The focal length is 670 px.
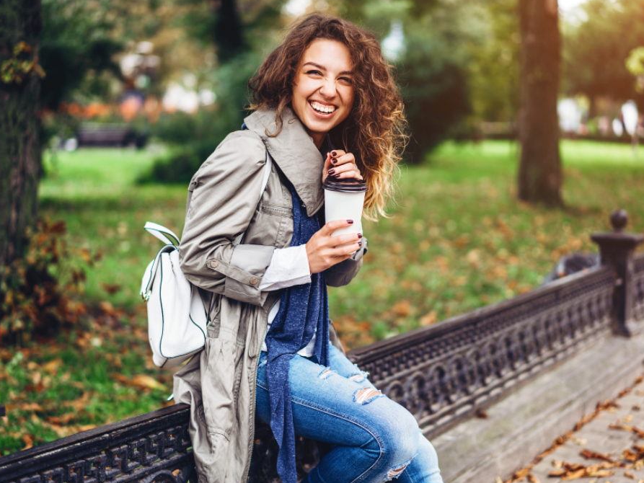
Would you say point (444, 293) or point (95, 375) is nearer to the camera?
point (95, 375)

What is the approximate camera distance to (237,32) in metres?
18.0

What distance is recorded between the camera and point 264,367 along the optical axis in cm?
233

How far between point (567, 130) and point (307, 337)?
55.7 metres

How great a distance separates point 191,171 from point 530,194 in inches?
323

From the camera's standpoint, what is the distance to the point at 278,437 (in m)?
2.28

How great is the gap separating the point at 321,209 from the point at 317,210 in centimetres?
4

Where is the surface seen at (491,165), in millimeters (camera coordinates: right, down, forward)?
(5341, -2396, 21293)

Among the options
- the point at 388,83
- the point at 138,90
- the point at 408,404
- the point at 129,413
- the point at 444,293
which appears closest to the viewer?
the point at 388,83

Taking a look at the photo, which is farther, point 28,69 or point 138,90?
point 138,90

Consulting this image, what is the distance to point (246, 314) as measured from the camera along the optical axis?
2.32 meters

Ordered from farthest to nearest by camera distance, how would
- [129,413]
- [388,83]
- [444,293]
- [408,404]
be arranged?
[444,293], [129,413], [408,404], [388,83]

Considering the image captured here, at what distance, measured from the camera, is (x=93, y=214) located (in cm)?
1138

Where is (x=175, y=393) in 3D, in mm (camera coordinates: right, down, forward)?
(-515, 534, 2365)

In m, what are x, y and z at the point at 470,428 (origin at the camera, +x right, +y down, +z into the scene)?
(0.84, 1.06, 3.81)

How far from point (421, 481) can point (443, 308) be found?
5047 millimetres

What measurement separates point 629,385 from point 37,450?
15.1 feet

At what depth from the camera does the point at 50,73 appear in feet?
34.4

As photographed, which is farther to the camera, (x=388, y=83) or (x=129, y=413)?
(x=129, y=413)

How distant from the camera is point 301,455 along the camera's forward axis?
9.61ft

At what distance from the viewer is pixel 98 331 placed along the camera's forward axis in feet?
19.3

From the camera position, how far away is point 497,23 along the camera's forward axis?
2656 centimetres

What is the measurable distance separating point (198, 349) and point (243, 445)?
0.35 m
